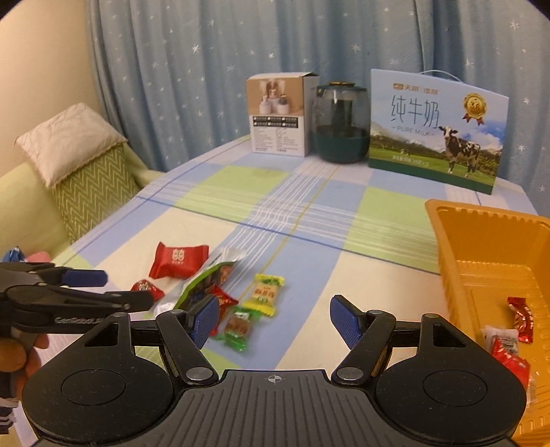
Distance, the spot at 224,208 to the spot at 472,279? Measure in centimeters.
36.7 cm

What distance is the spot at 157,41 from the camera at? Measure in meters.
0.783 m

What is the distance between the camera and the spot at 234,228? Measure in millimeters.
361 mm

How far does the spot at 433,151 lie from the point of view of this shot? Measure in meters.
0.403 m

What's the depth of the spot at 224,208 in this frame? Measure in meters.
0.404 m

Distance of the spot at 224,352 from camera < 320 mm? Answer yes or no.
Yes

